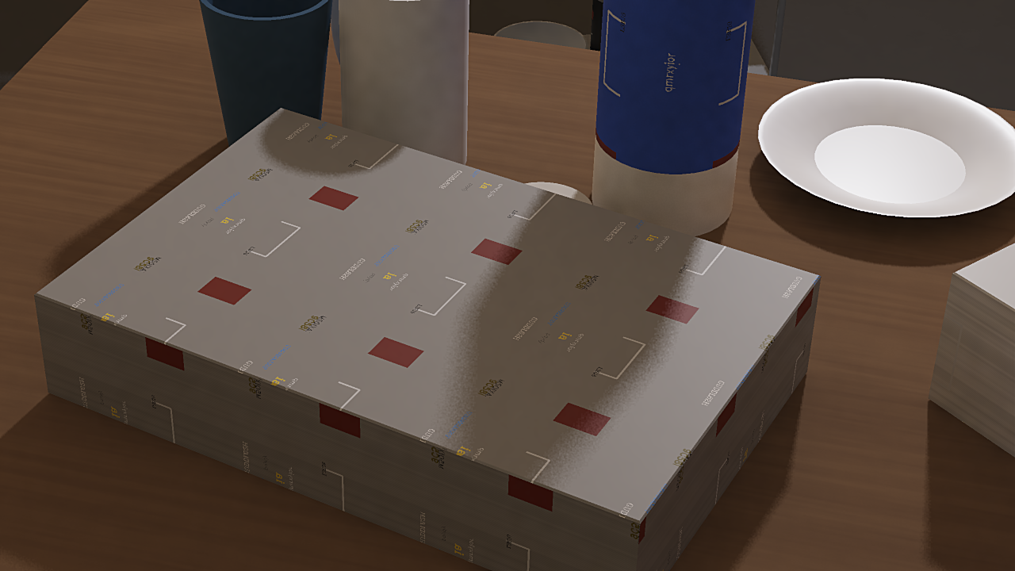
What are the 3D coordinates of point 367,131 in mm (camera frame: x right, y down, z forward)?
(-75, -82, 1018)

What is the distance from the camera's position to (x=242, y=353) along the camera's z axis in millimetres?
817

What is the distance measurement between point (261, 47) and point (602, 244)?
228 millimetres

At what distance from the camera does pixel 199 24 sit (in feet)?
3.883

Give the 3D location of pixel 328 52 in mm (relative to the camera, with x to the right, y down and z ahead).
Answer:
(-109, -141, 1158)

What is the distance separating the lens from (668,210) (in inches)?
38.98

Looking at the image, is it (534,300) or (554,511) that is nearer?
(554,511)

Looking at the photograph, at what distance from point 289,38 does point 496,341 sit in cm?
25.3

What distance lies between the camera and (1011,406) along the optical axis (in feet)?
2.794

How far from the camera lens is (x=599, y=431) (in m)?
0.780

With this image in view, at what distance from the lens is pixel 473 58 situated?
1157 millimetres

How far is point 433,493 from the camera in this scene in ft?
2.578

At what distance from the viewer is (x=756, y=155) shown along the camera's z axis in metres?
1.072

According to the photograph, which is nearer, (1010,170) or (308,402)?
(308,402)

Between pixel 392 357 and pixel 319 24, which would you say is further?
pixel 319 24

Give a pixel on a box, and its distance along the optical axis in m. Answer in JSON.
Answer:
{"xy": [435, 347], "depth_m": 0.824}

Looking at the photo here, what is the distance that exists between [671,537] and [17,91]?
1.731 ft

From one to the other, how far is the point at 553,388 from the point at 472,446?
5.2cm
